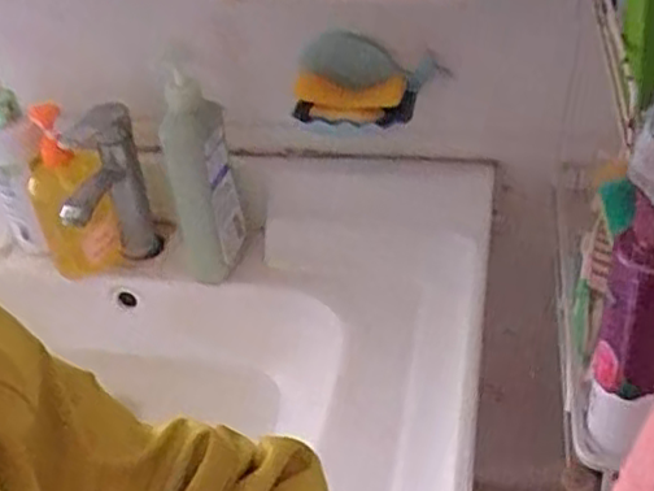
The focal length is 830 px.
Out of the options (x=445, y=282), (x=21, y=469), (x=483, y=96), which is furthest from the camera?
(x=445, y=282)

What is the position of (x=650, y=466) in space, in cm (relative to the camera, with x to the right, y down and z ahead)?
(10.8, 7.4, 27.4)

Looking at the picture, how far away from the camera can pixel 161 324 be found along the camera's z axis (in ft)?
3.203

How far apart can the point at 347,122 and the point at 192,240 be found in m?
0.229

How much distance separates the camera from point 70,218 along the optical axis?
2.800ft

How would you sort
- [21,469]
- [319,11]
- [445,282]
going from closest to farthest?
1. [21,469]
2. [445,282]
3. [319,11]

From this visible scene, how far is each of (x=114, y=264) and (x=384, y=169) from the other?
0.329m

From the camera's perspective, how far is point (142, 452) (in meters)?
0.322

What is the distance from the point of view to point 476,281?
35.00 inches

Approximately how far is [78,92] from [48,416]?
0.652m

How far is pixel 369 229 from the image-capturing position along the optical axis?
0.953 m

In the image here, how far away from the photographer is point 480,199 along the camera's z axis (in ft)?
2.814

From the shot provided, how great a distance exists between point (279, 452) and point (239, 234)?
1.912 ft

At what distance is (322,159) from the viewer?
0.965 metres

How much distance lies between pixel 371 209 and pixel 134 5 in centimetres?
33.4

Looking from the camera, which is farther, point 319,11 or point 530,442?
point 530,442

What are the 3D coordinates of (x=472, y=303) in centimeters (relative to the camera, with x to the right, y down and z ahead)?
(15.7, 6.2, 89.2)

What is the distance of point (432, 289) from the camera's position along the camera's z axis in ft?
2.971

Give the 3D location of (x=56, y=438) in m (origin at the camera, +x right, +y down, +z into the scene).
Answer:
(-0.090, 0.064, 0.278)

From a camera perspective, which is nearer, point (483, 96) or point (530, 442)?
point (483, 96)

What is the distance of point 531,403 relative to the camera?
3.639 feet

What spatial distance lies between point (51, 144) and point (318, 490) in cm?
66.7

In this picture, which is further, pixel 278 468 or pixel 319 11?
pixel 319 11
